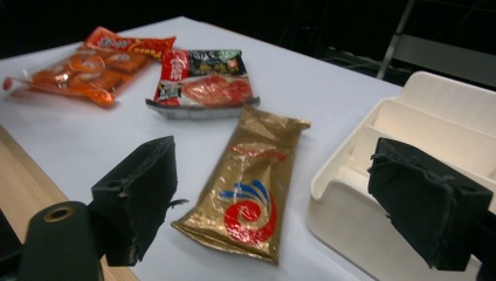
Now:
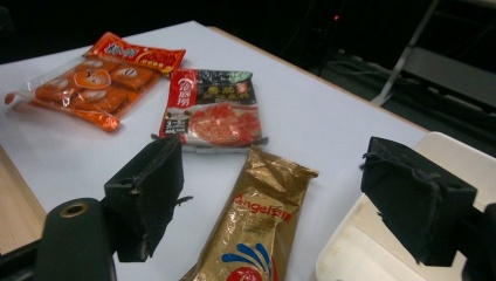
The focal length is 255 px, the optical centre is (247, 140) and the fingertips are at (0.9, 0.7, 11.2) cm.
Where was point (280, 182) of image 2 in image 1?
[274, 133]
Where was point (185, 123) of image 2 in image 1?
[178, 91]
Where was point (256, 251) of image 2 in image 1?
[253, 186]
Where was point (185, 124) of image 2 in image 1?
[178, 91]
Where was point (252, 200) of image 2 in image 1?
[247, 147]
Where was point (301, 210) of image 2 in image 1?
[295, 153]
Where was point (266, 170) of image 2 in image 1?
[259, 125]
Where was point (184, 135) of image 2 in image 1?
[177, 99]
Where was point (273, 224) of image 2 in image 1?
[268, 163]
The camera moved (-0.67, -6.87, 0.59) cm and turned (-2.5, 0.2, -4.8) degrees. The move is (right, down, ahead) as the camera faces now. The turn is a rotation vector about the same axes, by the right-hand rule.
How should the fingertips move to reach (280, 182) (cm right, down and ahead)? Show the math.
In image 1: (274, 133)
Lens distortion: small
Without the rotation = (274, 133) rotated by (2.5, -0.2, 4.8) degrees = (274, 124)
Parallax in y = 124 - 182 = -58 px
Pixels from centre = 124 - 140 = -16 px
Depth = (focal length * move down - pixels from centre * move ahead) / parallax = (255 * (-6.87) - (-16) * 0.59) / (-58) = (-1751.85 - (-9.44)) / (-58) = -1742.41 / (-58) = 30.0 cm
Right of the camera = (x - centre x) * depth / focal length = (280 - 247) * 30.0 / 255 = 3.9 cm
Down from the camera = (y - centre y) * depth / focal length = (182 - 140) * 30.0 / 255 = 4.9 cm
From the fingertips = (right, down, depth) - fingertips = (3.9, 4.9, 30.0) - (0.9, 0.7, 11.2) = (3.0, 4.2, 18.8) cm
Between the fingers? no
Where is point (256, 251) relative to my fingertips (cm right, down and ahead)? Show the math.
In image 1: (253, 186)
Lens distortion: small
Without the rotation = (253, 186) rotated by (2.5, -0.2, 4.8) degrees = (249, 175)
Parallax in y = 175 - 251 = -76 px
Pixels from centre = 175 - 140 = 35 px
Depth = (focal length * move down - pixels from centre * move ahead) / parallax = (255 * (-6.87) - 35 * 0.59) / (-76) = (-1751.85 - 20.65) / (-76) = -1772.5 / (-76) = 23.3 cm
Right of the camera = (x - centre x) * depth / focal length = (256 - 247) * 23.3 / 255 = 0.8 cm
Down from the camera = (y - centre y) * depth / focal length = (251 - 140) * 23.3 / 255 = 10.1 cm
From the fingertips = (right, down, depth) - fingertips = (0.8, 10.1, 23.3) - (0.9, 0.7, 11.2) = (-0.1, 9.4, 12.1) cm
Between the fingers? no
